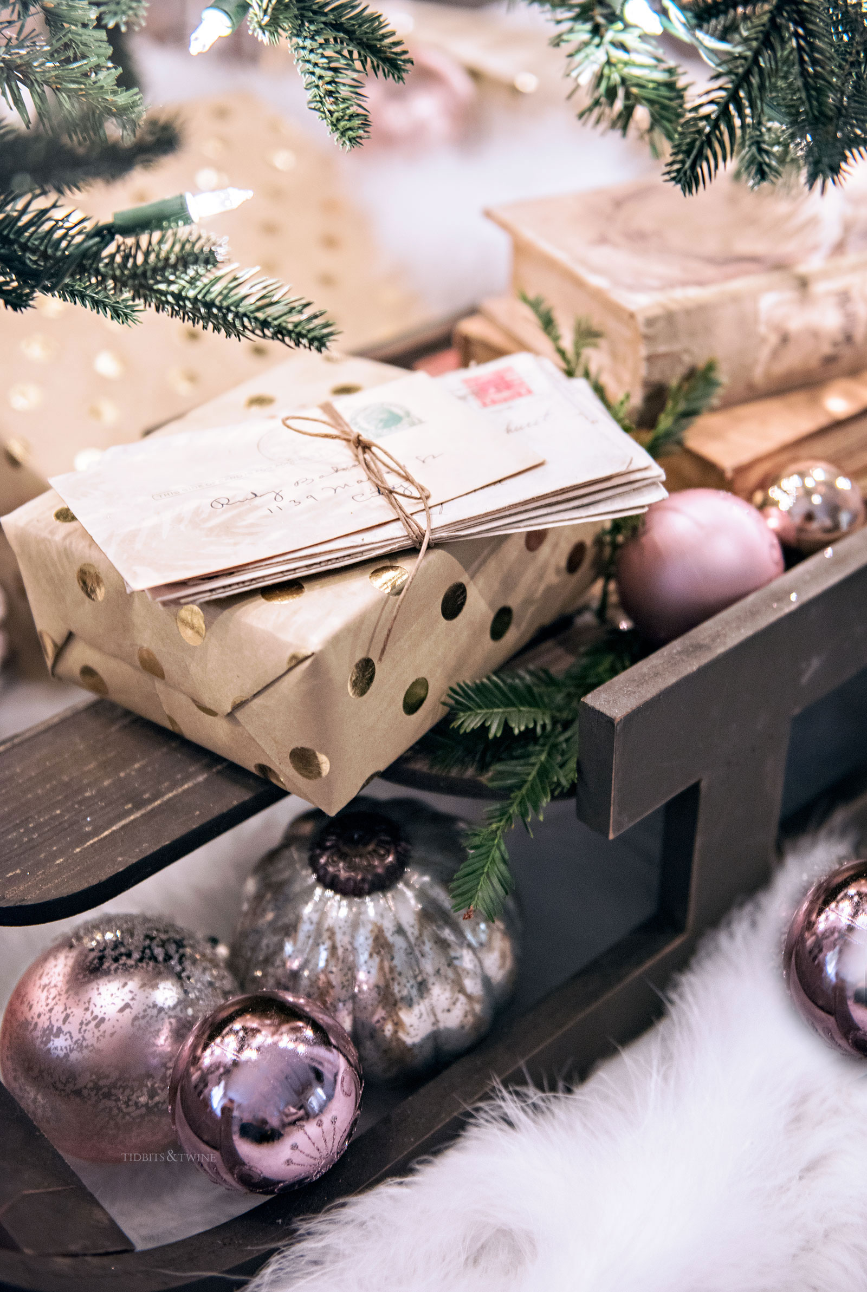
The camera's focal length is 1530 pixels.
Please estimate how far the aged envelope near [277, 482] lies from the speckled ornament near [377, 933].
Approximately 15.4 cm.
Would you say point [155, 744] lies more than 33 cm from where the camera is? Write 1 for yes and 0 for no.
1
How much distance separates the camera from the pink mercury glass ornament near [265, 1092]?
Its depth is about 45.9 cm.
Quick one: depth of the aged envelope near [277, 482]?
49.3 cm.
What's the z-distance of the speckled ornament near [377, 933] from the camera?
Roughly 51.5 cm.
